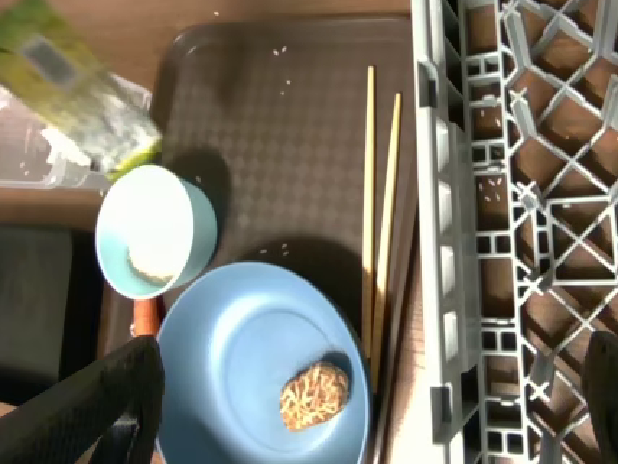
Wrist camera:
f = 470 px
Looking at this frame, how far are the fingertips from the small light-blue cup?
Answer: 41.4 cm
